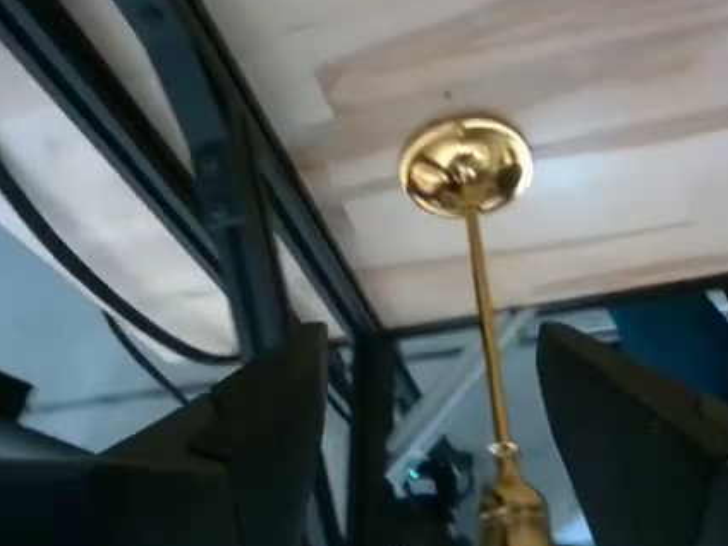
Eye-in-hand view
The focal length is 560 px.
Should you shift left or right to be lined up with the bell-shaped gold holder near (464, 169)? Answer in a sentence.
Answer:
For alignment with the bell-shaped gold holder near (464, 169), the direction of travel is right.
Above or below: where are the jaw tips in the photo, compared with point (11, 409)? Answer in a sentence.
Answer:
In the photo, the jaw tips are above point (11, 409).
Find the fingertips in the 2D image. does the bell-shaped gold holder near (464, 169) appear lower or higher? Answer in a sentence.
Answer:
In the 2D image, the bell-shaped gold holder near (464, 169) appears higher than the fingertips.
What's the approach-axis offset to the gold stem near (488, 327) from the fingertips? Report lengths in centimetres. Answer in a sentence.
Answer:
The fingertips would come level with the gold stem near (488, 327) after a forward move of 11.5 cm.
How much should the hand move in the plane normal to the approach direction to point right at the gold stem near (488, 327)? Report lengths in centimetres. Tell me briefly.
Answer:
Shift 3.3 cm to the right and 5.4 cm down.
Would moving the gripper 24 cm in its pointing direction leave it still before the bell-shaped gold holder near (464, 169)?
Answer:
Nope.
